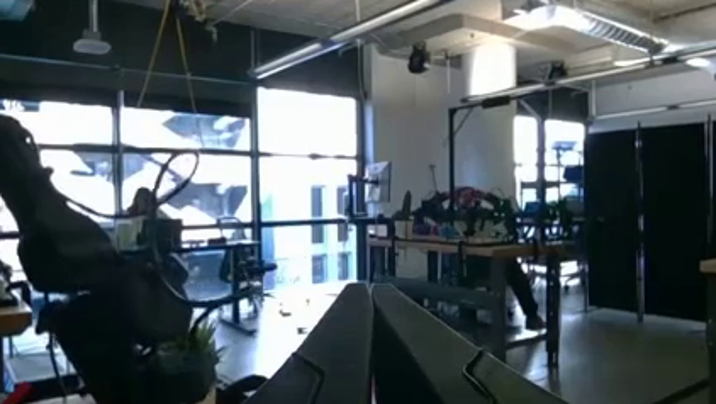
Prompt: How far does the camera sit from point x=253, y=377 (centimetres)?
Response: Maybe 84.3 centimetres.

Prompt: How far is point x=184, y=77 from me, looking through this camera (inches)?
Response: About 204.5 inches.

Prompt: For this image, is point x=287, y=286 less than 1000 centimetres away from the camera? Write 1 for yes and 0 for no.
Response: 1

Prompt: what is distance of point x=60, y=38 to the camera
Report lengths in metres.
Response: It's roughly 4.710 metres from the lens.

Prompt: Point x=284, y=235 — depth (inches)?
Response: Depth: 214.1 inches.

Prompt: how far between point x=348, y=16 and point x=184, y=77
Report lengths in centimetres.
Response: Estimated: 166.9 centimetres.

